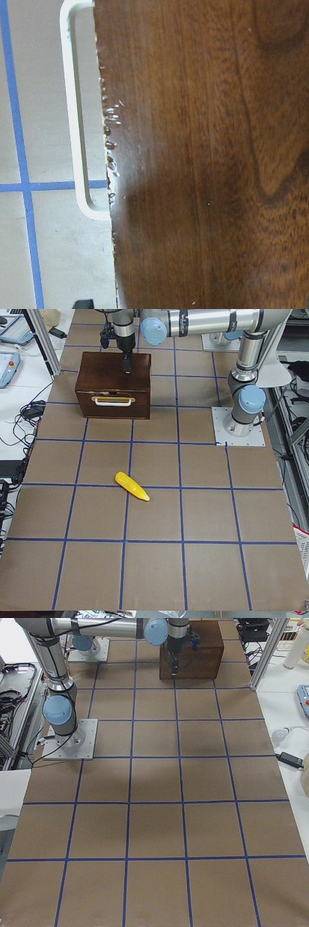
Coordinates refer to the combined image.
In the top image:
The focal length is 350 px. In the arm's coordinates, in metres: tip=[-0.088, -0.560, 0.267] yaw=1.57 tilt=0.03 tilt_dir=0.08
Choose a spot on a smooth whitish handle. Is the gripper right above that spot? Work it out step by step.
Smooth whitish handle: pixel (75, 112)
Where the gripper would land: (191, 258)
Offset right in the image ≈ -0.081 m
Offset up in the image ≈ 0.095 m
Image right, in the arm's axes = (cos(yaw), sin(yaw)) = (cos(1.57), sin(1.57)) = (0.001, 1.000)
Image up, in the arm's axes = (-sin(yaw), cos(yaw)) = (-1.000, 0.001)
Move = offset right × image right + offset up × image up = -0.081 × (0.001, 1.000) + 0.095 × (-1.000, 0.001) = (-0.095, -0.081) m
Target = tip + move = (-0.088, -0.560) + (-0.095, -0.081) = (-0.183, -0.641) m
Distance to move = √((-0.095)² + (-0.081)²) = 0.125 m
Lined up (within 0.02 m)? 0.125 ≥ 0.02, so no
